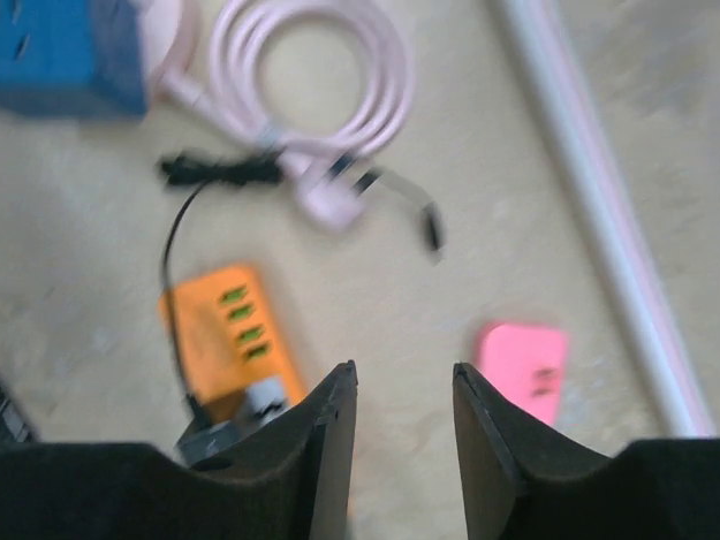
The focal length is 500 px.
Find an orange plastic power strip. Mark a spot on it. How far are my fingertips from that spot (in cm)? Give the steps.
Where the fingertips would meet: pixel (406, 371), depth ≈ 14.8 cm
Orange plastic power strip: pixel (232, 340), depth ≈ 25.4 cm
Ahead = object depth − fingertip depth = 25.4 − 14.8 = 10.6 cm
Right of the fingertips ≈ -9.0 cm
Down from the fingertips ≈ 0.3 cm
Total distance = √(ahead² + right² + down²) = √(10.6² + (-9.0)² + 0.3²) = 13.9 cm
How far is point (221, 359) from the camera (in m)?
0.25
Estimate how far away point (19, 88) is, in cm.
18.0
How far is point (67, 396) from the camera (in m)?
0.27
